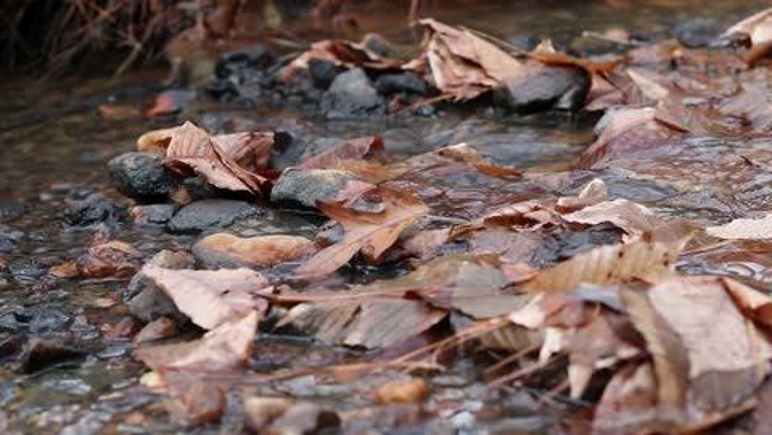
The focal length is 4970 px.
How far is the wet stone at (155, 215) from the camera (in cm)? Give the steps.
Endpoints: (130, 210), (178, 209)
Real size ≈ 2.8 cm
Apparent size = √((178 − 130)² + (210 − 209)²) = 48 px
Depth = focal length × real size ÷ apparent size = 4970 × 2.8 ÷ 48 = 289.9 cm
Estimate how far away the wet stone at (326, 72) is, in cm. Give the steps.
Endpoints: (308, 70), (344, 70)
Real size ≈ 2.4 cm
Apparent size = 344 − 308 = 36 px
Depth = focal length × real size ÷ apparent size = 4970 × 2.4 ÷ 36 = 331.3 cm
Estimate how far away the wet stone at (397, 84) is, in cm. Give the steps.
Endpoints: (373, 83), (426, 83)
Real size ≈ 3.4 cm
Apparent size = 426 − 373 = 53 px
Depth = focal length × real size ÷ apparent size = 4970 × 3.4 ÷ 53 = 318.8 cm
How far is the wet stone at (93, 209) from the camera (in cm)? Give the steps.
Endpoints: (63, 216), (116, 206)
Real size ≈ 3.1 cm
Apparent size = √((116 − 63)² + (216 − 206)²) = 54 px
Depth = focal length × real size ÷ apparent size = 4970 × 3.1 ÷ 54 = 285.3 cm
